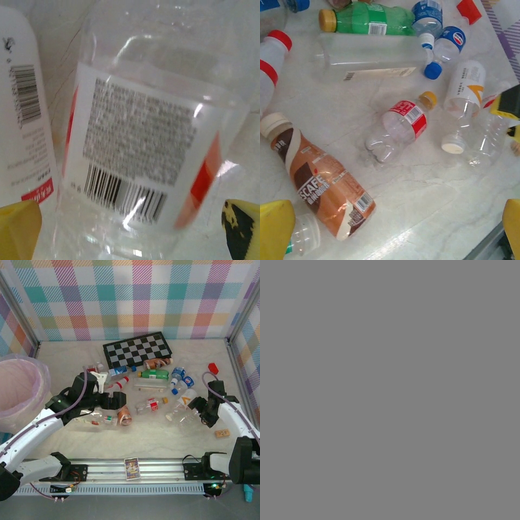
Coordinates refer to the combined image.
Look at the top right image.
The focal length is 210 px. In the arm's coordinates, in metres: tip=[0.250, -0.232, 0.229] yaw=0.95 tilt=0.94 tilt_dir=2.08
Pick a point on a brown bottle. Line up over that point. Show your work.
Brown bottle: pixel (324, 184)
Spot straight below the gripper: (321, 211)
Gap right in the picture ≈ -0.001 m
Gap up in the picture ≈ 0.027 m
Picture right, in the arm's axes = (cos(yaw), sin(yaw)) = (cos(0.95), sin(0.95)) = (0.582, 0.813)
Picture up, in the arm's axes = (-sin(yaw), cos(yaw)) = (-0.813, 0.582)
Move = gap right × picture right + gap up × picture up = -0.001 × (0.582, 0.813) + 0.027 × (-0.813, 0.582) = (-0.023, 0.015) m
Goal = tip + move = (0.250, -0.232) + (-0.023, 0.015) = (0.227, -0.217) m
Distance to move = √((-0.023)² + 0.015²) = 0.027 m
Already lined up (within 0.02 m)? 0.027 ≥ 0.02, so no
